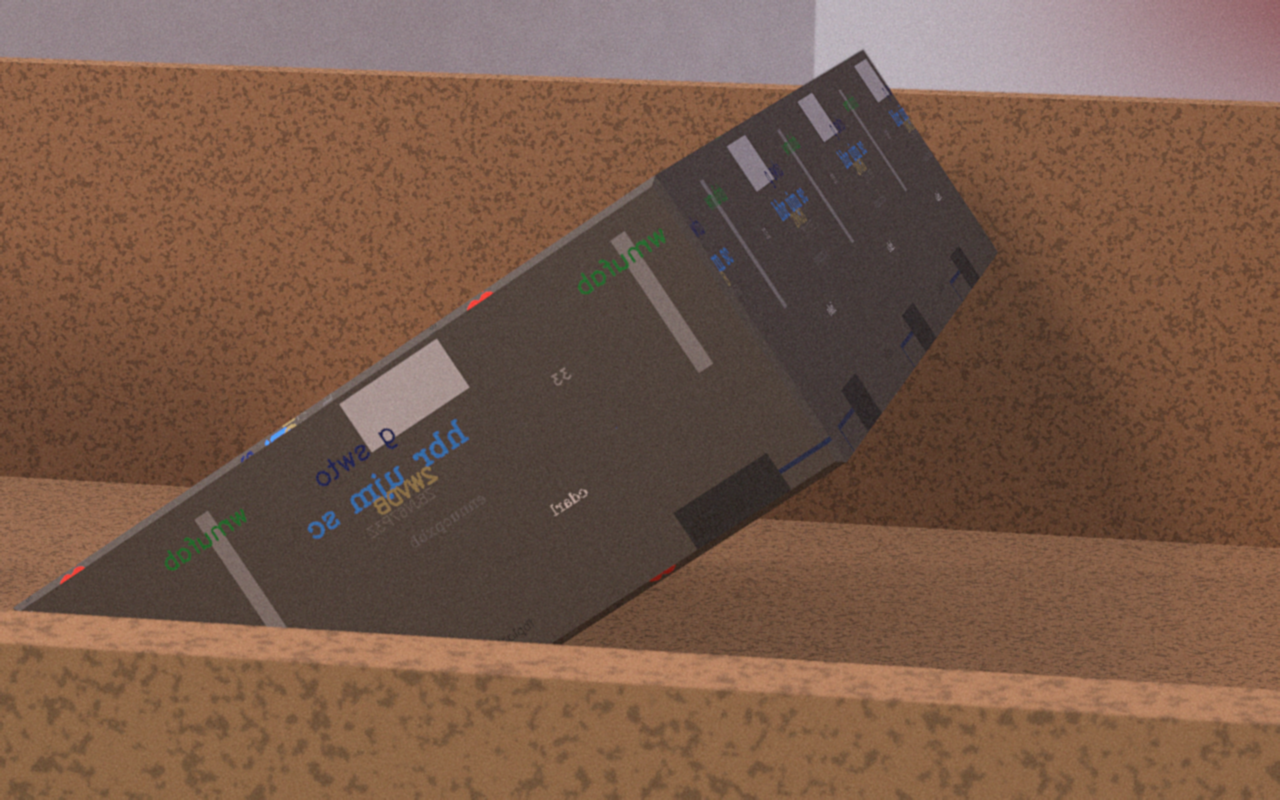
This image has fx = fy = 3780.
Estimate how far from the lens the spot at pixel 360,273 is. -> 63.8 centimeters.
How far is the spot at pixel 818,100 from where the picture was taken? -> 51.6 centimeters.
Quick one: depth of the box at 587,400? -> 41.1 centimeters.
The spot at pixel 894,579 or the spot at pixel 121,7, which one's closer? -> The spot at pixel 894,579.
Work out how far the spot at pixel 956,321 is from the camera's viewpoint. -> 62.0 centimeters.
Is the spot at pixel 43,23 out past 1000 centimeters from the camera? -> No.
Please compute the straight-line distance between the box at 587,400 and the spot at pixel 818,100. -> 11.7 centimeters.
what is distance between the spot at pixel 894,579 and the spot at pixel 360,273 -> 11.1 centimeters.
